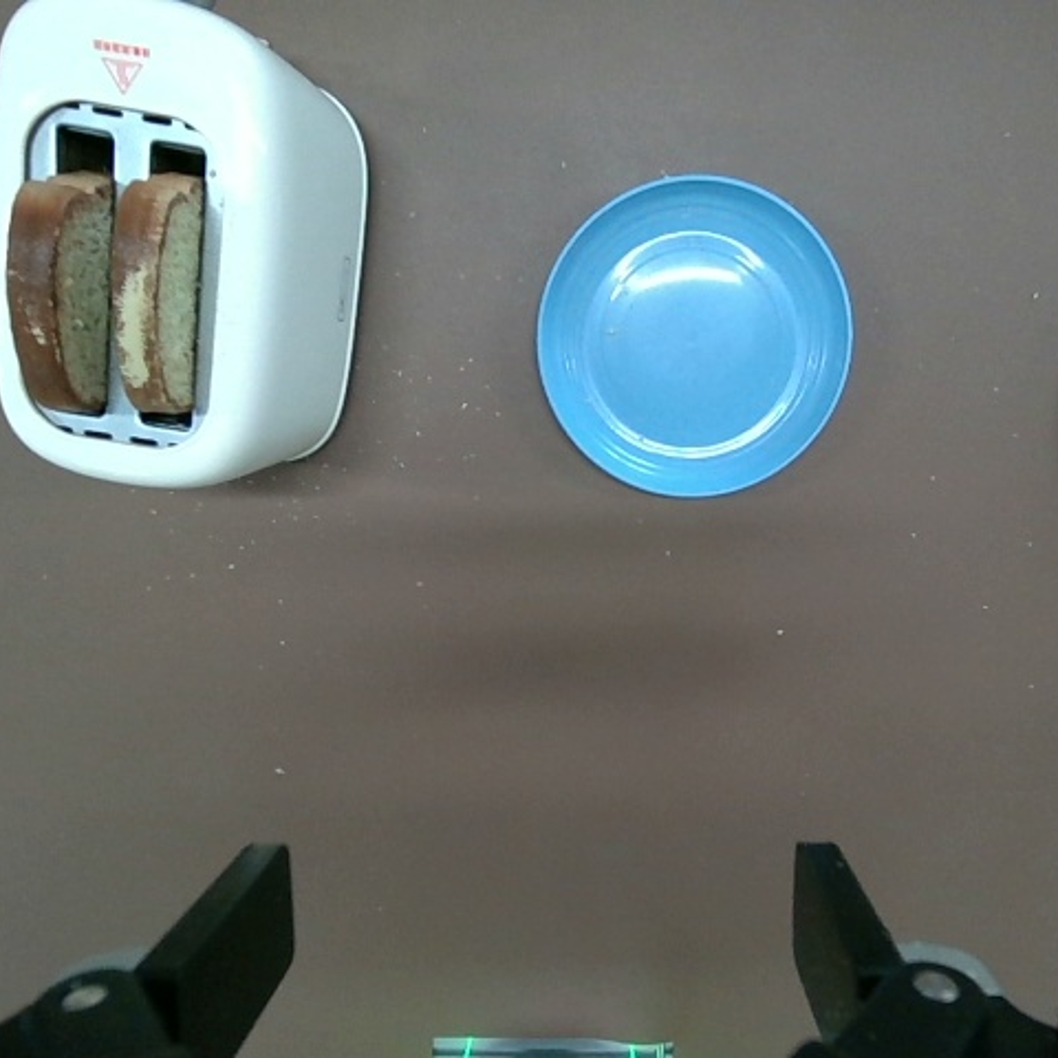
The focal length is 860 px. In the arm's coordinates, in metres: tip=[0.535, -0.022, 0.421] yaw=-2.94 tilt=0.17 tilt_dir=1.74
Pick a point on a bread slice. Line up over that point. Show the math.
Bread slice: at (159, 208)
Spot straight below the gripper: (588, 466)
Offset right in the picture: about -0.172 m
Offset up in the picture: about 0.148 m
Picture right, in the arm's axes = (cos(yaw), sin(yaw)) = (cos(-2.94), sin(-2.94)) = (-0.980, -0.200)
Picture up, in the arm's axes = (-sin(yaw), cos(yaw)) = (0.200, -0.980)
Move = offset right * picture right + offset up * picture up = -0.172 * (-0.980, -0.200) + 0.148 * (0.200, -0.980) = (0.198, -0.111) m
Goal = tip + move = (0.535, -0.022) + (0.198, -0.111) = (0.733, -0.133) m
Distance to move = sqrt(0.198^2 + (-0.111)^2) = 0.227 m
Already lined up (within 0.02 m)? 0.227 >= 0.02, so no
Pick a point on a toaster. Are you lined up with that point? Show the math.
Toaster: at (131, 89)
Spot straight below the gripper: (588, 466)
Offset right in the picture: about -0.194 m
Offset up in the picture: about 0.202 m
Picture right, in the arm's axes = (cos(yaw), sin(yaw)) = (cos(-2.94), sin(-2.94)) = (-0.980, -0.200)
Picture up, in the arm's axes = (-sin(yaw), cos(yaw)) = (0.200, -0.980)
Move = offset right * picture right + offset up * picture up = -0.194 * (-0.980, -0.200) + 0.202 * (0.200, -0.980) = (0.231, -0.159) m
Goal = tip + move = (0.535, -0.022) + (0.231, -0.159) = (0.766, -0.181) m
Distance to move = sqrt(0.231^2 + (-0.159)^2) = 0.280 m
Lined up (within 0.02 m)? 0.280 >= 0.02, so no
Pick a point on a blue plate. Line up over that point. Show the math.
Blue plate: at (693, 314)
Spot straight below the gripper: (588, 466)
Offset right in the picture: about 0.070 m
Offset up in the picture: about 0.099 m
Picture right, in the arm's axes = (cos(yaw), sin(yaw)) = (cos(-2.94), sin(-2.94)) = (-0.980, -0.200)
Picture up, in the arm's axes = (-sin(yaw), cos(yaw)) = (0.200, -0.980)
Move = offset right * picture right + offset up * picture up = 0.070 * (-0.980, -0.200) + 0.099 * (0.200, -0.980) = (-0.049, -0.111) m
Goal = tip + move = (0.535, -0.022) + (-0.049, -0.111) = (0.486, -0.133) m
Distance to move = sqrt((-0.049)^2 + (-0.111)^2) = 0.121 m
Already lined up (within 0.02 m)? 0.121 >= 0.02, so no
